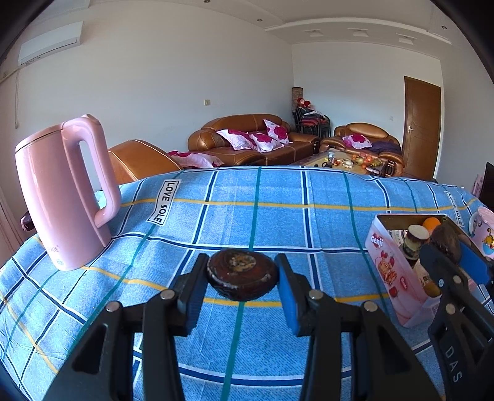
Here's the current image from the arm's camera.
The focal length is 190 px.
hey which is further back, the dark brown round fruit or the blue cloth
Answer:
the blue cloth
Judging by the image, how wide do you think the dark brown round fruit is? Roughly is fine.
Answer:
4 cm
